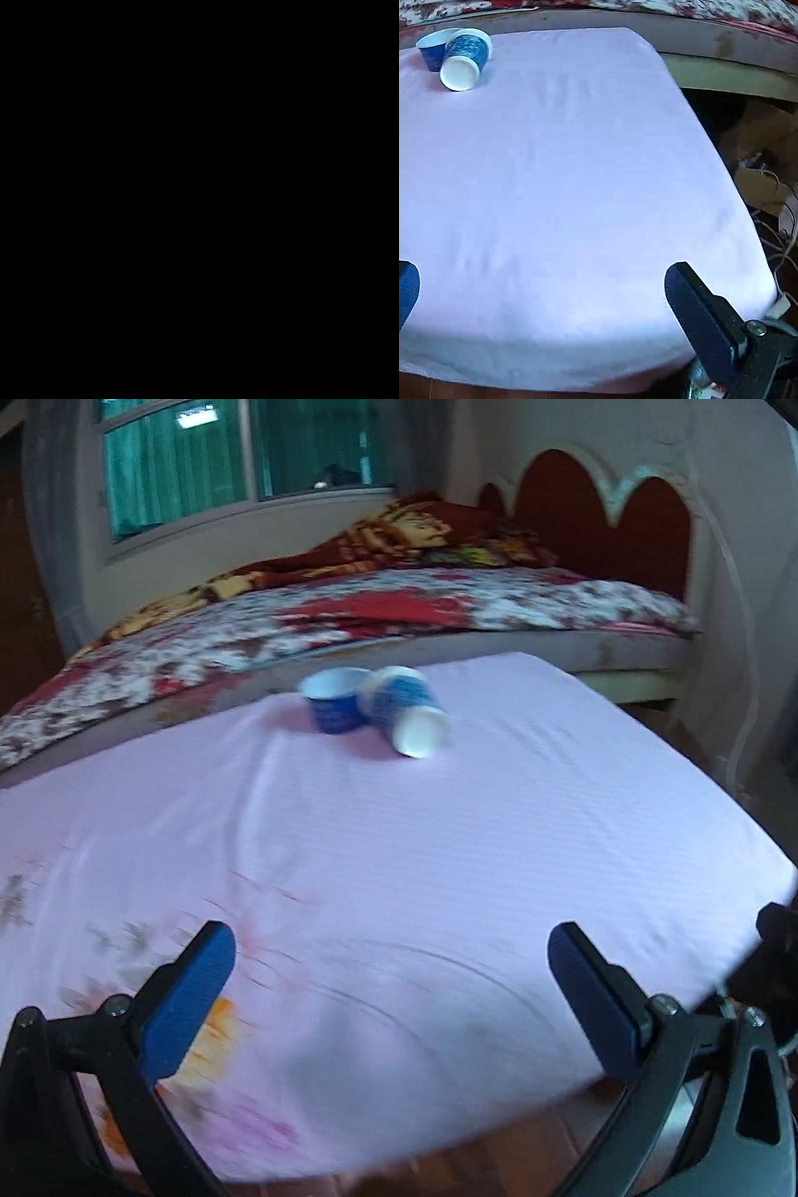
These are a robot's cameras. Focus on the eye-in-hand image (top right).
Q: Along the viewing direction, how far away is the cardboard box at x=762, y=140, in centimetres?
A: Maybe 92.5 centimetres.
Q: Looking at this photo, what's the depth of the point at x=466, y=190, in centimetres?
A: Somewhere near 23.8 centimetres.
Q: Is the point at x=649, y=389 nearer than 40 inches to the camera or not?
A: Yes.
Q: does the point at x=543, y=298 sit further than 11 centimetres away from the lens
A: Yes.
